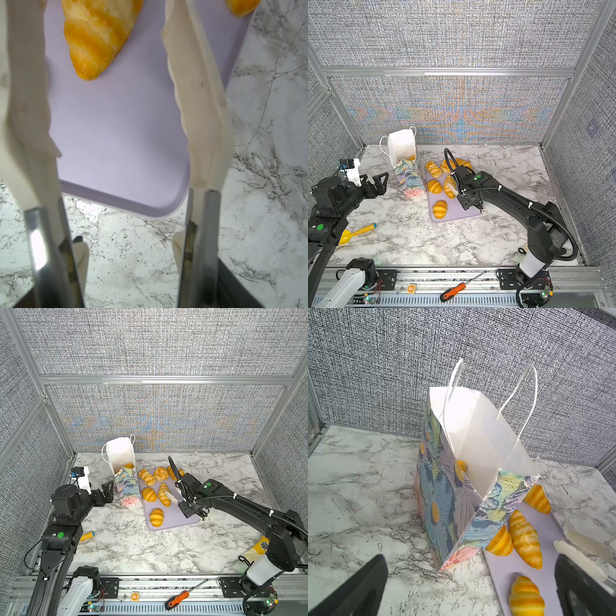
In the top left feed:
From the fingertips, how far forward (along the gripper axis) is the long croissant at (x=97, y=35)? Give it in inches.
Approx. 4.3in

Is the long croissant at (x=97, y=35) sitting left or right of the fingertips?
Left

